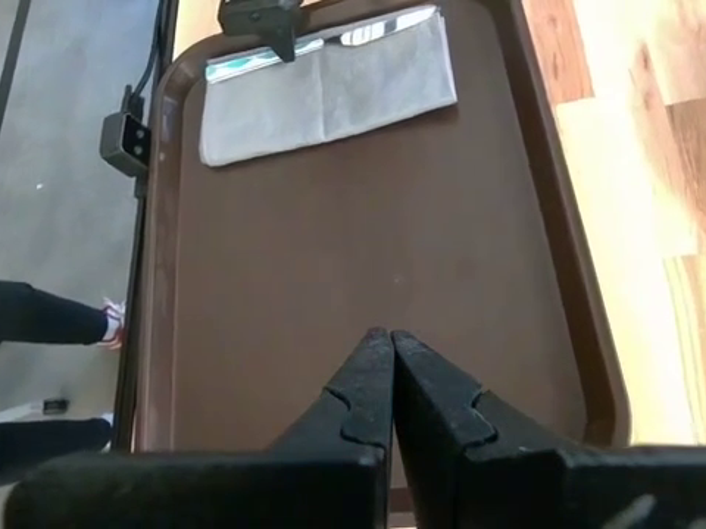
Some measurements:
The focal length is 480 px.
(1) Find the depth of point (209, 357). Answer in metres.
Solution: Looks like 0.40 m.
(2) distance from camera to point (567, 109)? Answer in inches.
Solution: Depth: 15 in.
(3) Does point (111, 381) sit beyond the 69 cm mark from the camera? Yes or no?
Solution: Yes.
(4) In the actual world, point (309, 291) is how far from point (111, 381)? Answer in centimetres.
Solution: Approximately 132 cm.
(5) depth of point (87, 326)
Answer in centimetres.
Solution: Around 133 cm.
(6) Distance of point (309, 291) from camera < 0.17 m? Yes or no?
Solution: No.
